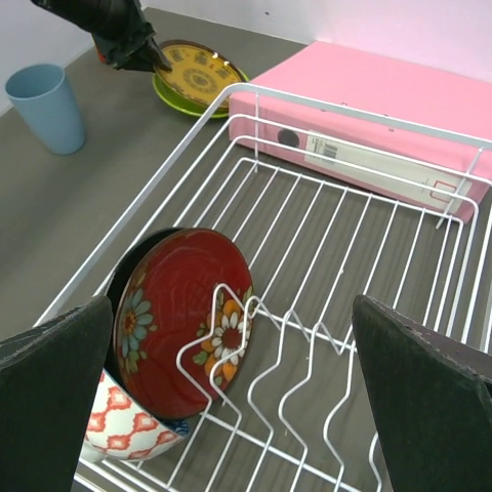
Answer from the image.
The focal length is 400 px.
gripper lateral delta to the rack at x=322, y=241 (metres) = right: 0.096
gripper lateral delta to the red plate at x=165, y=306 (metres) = left: 0.057
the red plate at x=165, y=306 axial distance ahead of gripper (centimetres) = 9.1
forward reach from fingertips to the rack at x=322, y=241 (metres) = 0.221
